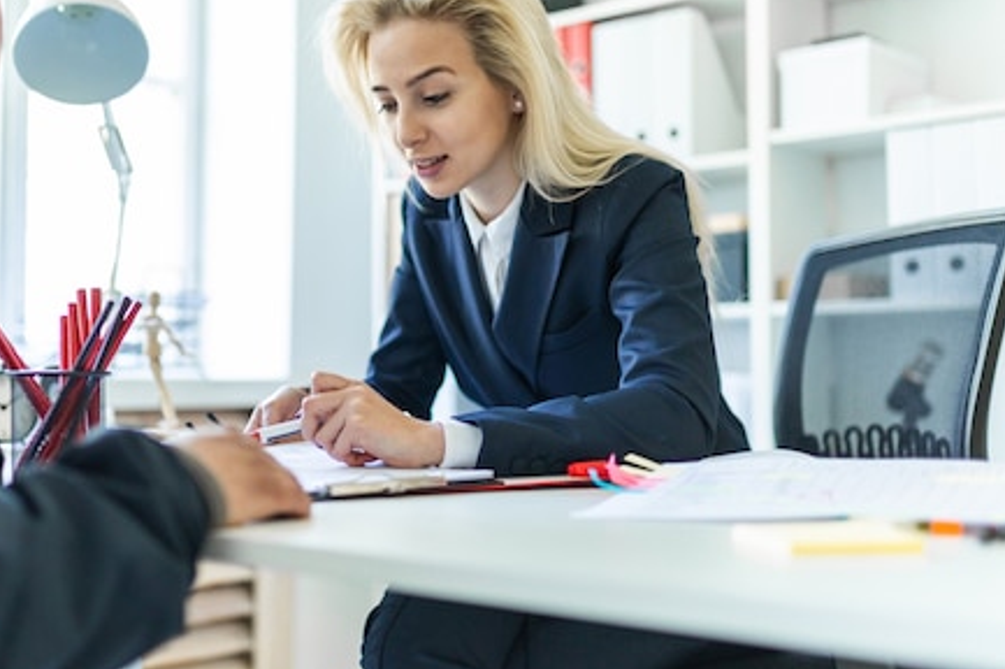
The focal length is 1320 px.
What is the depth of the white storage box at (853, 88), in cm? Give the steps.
Edge pixels: (778, 93), (929, 65)
True span ≈ 31.4 cm
Span in the image = √((929 − 778)² + (93 − 65)²) = 154 px
Depth = focal length × true span / span in the image = 1320 × 31.4 / 154 = 269.1 cm
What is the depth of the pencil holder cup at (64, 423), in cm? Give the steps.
Edge pixels: (81, 372), (16, 474)
True span ≈ 10.4 cm
Span in the image = √((81 − 16)² + (474 − 372)²) = 121 px
Depth = focal length × true span / span in the image = 1320 × 10.4 / 121 = 113.5 cm
